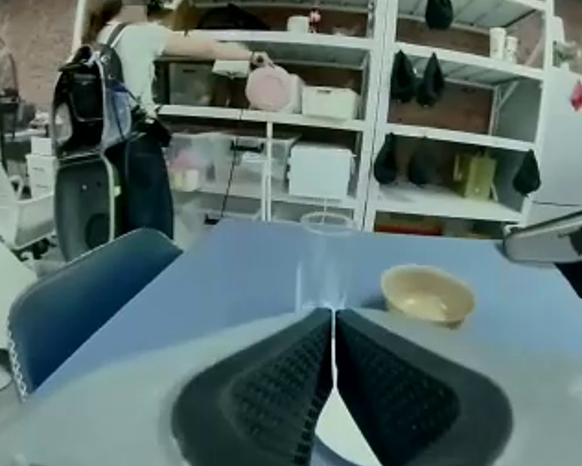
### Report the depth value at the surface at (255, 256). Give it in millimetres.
472 millimetres

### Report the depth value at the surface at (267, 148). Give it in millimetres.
1232 millimetres

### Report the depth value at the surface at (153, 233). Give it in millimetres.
476 millimetres

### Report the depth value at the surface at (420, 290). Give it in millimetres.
352 millimetres

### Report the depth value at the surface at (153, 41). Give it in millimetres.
915 millimetres

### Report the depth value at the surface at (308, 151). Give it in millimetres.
1292 millimetres

